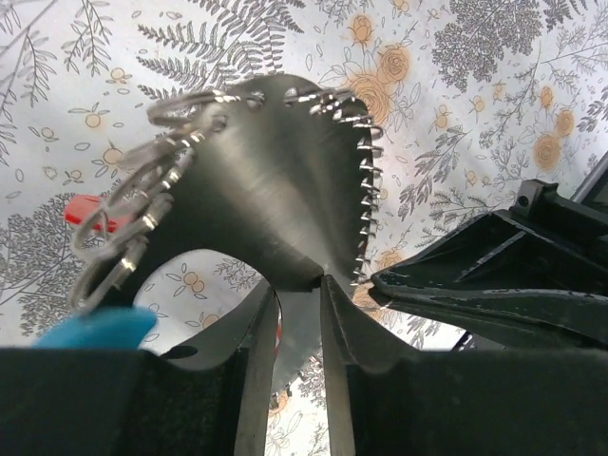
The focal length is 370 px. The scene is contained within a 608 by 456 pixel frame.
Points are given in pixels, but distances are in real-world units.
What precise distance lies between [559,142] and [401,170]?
20.4 centimetres

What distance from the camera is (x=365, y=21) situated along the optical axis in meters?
0.293

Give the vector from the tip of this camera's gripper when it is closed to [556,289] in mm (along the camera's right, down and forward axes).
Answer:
(118, 7, 18)

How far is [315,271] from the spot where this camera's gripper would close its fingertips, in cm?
0.9

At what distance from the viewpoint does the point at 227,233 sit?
0.113 m

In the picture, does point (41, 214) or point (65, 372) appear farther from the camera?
point (41, 214)

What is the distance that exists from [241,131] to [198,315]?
19.5 centimetres

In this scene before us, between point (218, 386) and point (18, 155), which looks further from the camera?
point (18, 155)

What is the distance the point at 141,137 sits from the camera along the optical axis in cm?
24.1

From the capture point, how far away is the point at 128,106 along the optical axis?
23.7cm

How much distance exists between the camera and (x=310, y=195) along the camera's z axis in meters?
0.131

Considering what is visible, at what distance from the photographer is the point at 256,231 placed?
0.396 ft

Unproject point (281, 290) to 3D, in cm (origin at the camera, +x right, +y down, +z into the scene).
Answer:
(-0.9, 2.2, 14.2)

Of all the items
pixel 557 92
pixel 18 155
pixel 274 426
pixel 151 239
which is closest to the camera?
pixel 151 239

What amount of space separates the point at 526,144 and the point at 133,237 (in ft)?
1.304

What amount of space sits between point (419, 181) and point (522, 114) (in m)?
0.142

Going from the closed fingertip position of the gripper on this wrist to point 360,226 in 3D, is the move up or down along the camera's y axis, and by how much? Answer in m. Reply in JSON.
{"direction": "up", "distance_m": 0.021}

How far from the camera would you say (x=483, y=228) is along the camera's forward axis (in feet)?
0.641

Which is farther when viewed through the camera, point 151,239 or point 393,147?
point 393,147

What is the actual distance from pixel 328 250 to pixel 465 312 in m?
0.071

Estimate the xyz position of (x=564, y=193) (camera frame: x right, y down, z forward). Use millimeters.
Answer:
(283, -43, 400)

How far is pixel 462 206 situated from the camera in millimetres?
347

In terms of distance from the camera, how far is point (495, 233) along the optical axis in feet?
0.641

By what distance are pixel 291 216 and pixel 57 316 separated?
0.194 metres

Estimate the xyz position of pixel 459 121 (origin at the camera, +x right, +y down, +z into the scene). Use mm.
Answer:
(140, -102, 337)

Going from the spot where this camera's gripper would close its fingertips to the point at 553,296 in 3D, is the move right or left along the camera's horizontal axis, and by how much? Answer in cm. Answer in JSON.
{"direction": "right", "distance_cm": 10.4}

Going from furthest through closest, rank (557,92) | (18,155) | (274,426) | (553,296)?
(557,92), (274,426), (18,155), (553,296)
